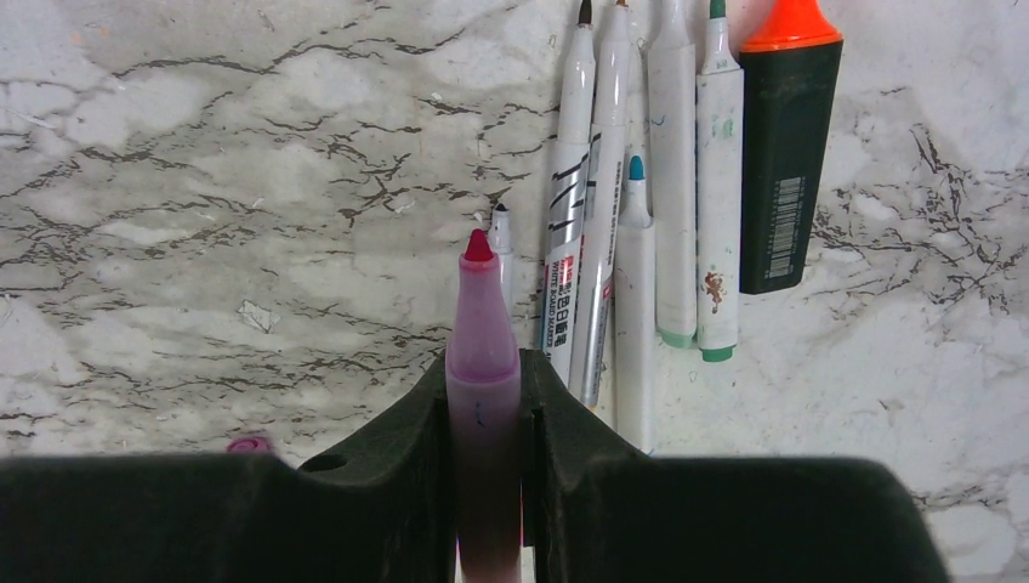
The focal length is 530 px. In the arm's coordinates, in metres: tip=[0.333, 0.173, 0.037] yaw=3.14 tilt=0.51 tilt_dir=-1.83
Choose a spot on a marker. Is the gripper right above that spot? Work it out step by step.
Marker: pixel (483, 367)
Where the gripper would land: (494, 359)
Offset right in the picture ≈ -0.007 m
Offset up in the picture ≈ 0.026 m
Picture right, in the arm's axes = (cos(yaw), sin(yaw)) = (cos(3.14), sin(3.14)) = (-1.000, 0.002)
Picture up, in the arm's axes = (-sin(yaw), cos(yaw)) = (-0.002, -1.000)
Move = offset right * picture right + offset up * picture up = -0.007 * (-1.000, 0.002) + 0.026 * (-0.002, -1.000) = (0.007, -0.026) m
Goal = tip + move = (0.333, 0.173) + (0.007, -0.026) = (0.340, 0.147) m
Distance to move = sqrt(0.007^2 + (-0.026)^2) = 0.027 m
Lined up (within 0.02 m)? 0.027 >= 0.02, so no
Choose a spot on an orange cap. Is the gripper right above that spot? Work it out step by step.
Orange cap: pixel (795, 29)
Where the gripper would land: (494, 359)
Offset right in the picture ≈ 0.082 m
Offset up in the picture ≈ 0.086 m
Picture right, in the arm's axes = (cos(yaw), sin(yaw)) = (cos(3.14), sin(3.14)) = (-1.000, 0.002)
Picture up, in the arm's axes = (-sin(yaw), cos(yaw)) = (-0.002, -1.000)
Move = offset right * picture right + offset up * picture up = 0.082 * (-1.000, 0.002) + 0.086 * (-0.002, -1.000) = (-0.082, -0.086) m
Goal = tip + move = (0.333, 0.173) + (-0.082, -0.086) = (0.251, 0.087) m
Distance to move = sqrt((-0.082)^2 + (-0.086)^2) = 0.119 m
Lined up (within 0.02 m)? 0.119 >= 0.02, so no
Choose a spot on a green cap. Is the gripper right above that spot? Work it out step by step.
Green cap: pixel (720, 355)
Where the gripper would land: (494, 359)
Offset right in the picture ≈ 0.078 m
Offset up in the picture ≈ -0.013 m
Picture right, in the arm's axes = (cos(yaw), sin(yaw)) = (cos(3.14), sin(3.14)) = (-1.000, 0.002)
Picture up, in the arm's axes = (-sin(yaw), cos(yaw)) = (-0.002, -1.000)
Move = offset right * picture right + offset up * picture up = 0.078 * (-1.000, 0.002) + (-0.013) * (-0.002, -1.000) = (-0.078, 0.013) m
Goal = tip + move = (0.333, 0.173) + (-0.078, 0.013) = (0.255, 0.186) m
Distance to move = sqrt((-0.078)^2 + 0.013^2) = 0.079 m
Lined up (within 0.02 m)? 0.079 >= 0.02, so no
